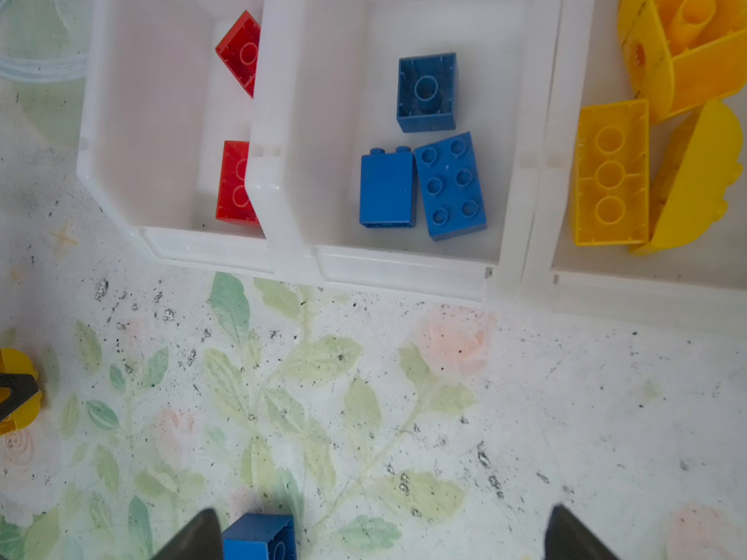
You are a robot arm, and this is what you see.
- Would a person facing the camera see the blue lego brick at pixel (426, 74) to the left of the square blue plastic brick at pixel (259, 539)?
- Yes.
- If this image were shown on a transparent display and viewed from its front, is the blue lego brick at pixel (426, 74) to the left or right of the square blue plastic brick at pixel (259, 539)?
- Right.
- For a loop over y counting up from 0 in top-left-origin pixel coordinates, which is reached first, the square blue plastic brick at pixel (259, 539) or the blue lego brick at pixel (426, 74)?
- The blue lego brick.
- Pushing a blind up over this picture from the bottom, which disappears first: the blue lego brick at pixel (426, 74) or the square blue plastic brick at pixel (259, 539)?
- The square blue plastic brick.
